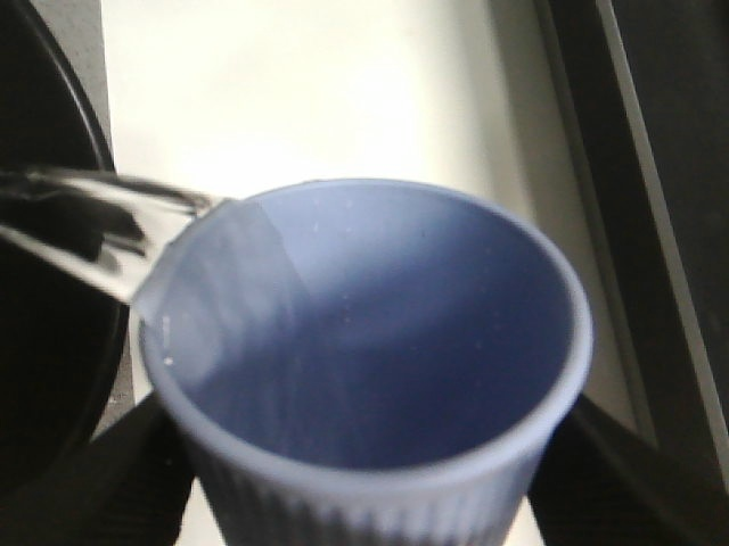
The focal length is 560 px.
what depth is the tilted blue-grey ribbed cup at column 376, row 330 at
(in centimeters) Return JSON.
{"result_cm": 14.6}
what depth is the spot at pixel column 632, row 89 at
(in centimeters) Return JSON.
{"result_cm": 25.7}
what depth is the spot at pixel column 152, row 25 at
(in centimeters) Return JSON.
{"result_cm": 41.4}
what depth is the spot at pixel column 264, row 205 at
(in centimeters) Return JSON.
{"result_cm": 12.4}
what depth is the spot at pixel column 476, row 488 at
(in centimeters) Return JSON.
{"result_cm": 7.6}
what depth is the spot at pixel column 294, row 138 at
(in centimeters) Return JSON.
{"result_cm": 37.2}
